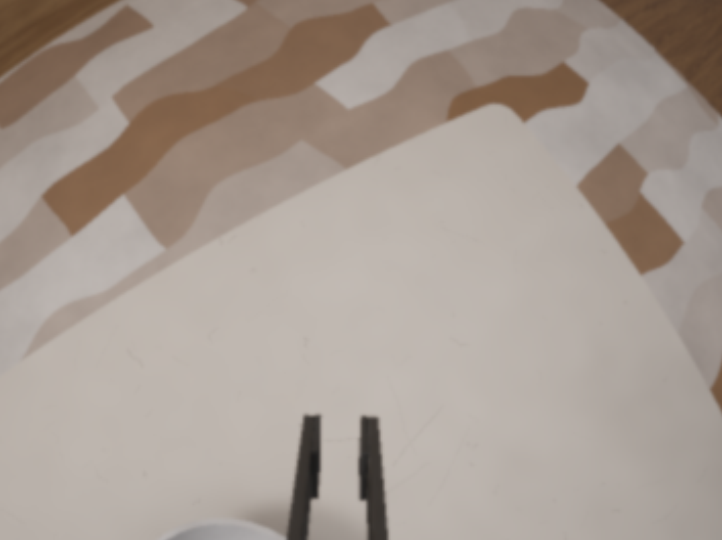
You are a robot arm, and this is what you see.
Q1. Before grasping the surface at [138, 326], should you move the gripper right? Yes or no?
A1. no

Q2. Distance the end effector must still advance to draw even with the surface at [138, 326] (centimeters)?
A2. That'd be 14.3cm.

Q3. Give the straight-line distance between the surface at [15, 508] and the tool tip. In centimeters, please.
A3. Something like 23.9cm.

